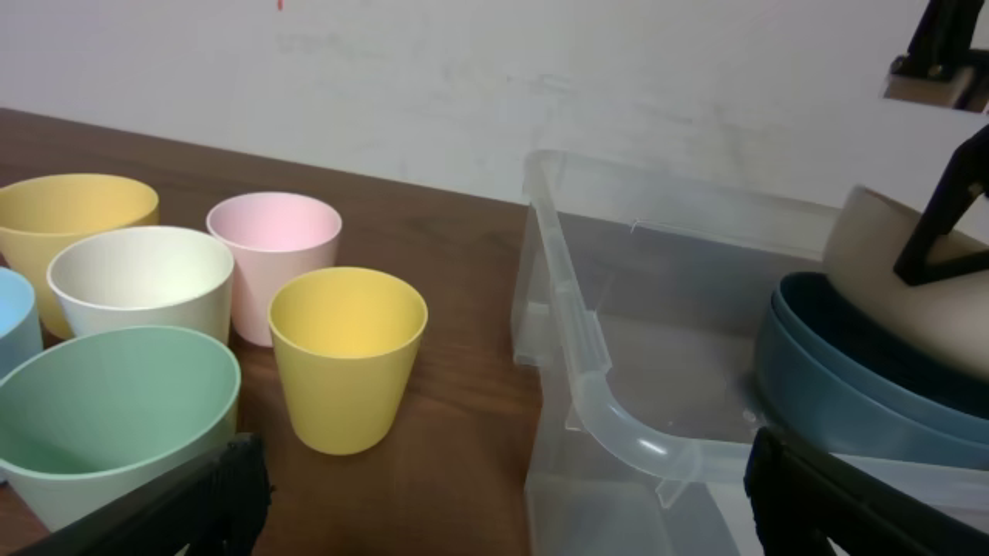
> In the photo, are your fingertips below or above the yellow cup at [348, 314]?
below
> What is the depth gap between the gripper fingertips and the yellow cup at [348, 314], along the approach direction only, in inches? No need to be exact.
7 inches
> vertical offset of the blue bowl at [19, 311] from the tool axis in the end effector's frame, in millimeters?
down by 34 millimeters
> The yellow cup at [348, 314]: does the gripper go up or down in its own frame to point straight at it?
down
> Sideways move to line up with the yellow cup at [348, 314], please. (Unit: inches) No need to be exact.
left by 3 inches
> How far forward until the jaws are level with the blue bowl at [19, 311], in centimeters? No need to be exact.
11 centimeters
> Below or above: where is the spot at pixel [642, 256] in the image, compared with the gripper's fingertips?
above
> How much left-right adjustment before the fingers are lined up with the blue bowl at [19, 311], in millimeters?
left by 205 millimeters
